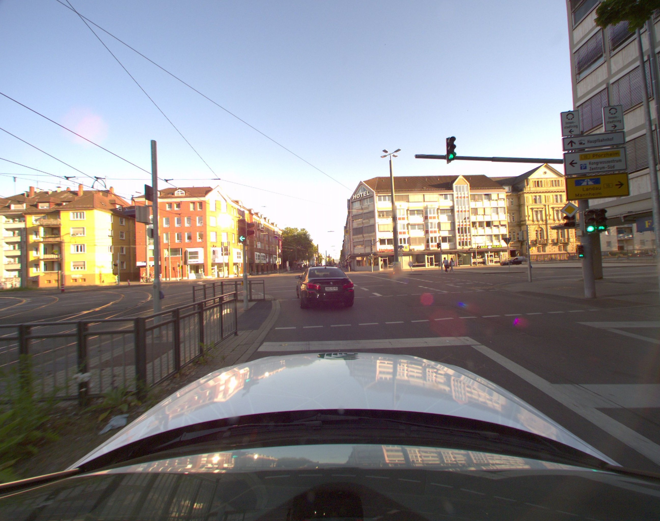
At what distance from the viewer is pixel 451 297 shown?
1042cm

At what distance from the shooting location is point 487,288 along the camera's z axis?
12995 millimetres

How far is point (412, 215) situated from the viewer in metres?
58.8

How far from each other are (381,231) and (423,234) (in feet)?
29.6

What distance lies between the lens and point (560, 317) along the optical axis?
630 centimetres

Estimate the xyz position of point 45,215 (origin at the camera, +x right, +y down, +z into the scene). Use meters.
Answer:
(-59.17, -8.76, 50.52)

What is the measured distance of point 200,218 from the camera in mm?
54387

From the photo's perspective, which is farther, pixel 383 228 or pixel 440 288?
pixel 383 228

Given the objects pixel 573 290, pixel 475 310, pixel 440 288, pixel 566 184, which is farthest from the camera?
pixel 440 288

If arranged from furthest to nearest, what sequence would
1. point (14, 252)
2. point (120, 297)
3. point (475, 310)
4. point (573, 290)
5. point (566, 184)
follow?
point (14, 252), point (120, 297), point (573, 290), point (566, 184), point (475, 310)

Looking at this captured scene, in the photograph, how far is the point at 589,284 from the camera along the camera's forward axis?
1180 centimetres

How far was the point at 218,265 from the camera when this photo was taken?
5630cm

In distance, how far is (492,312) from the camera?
715 centimetres

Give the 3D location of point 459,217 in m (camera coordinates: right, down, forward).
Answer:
(28.04, -9.19, 55.55)

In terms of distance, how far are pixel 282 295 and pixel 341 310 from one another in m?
5.37

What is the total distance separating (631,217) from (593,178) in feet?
12.1

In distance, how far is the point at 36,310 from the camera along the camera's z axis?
1132 centimetres

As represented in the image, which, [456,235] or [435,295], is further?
[456,235]

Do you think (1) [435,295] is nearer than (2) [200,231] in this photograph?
Yes

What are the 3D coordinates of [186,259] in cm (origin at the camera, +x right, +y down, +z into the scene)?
(-3072, 4, 5109)

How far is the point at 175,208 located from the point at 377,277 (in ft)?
158

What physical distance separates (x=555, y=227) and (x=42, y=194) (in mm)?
91801

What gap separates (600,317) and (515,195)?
205 feet
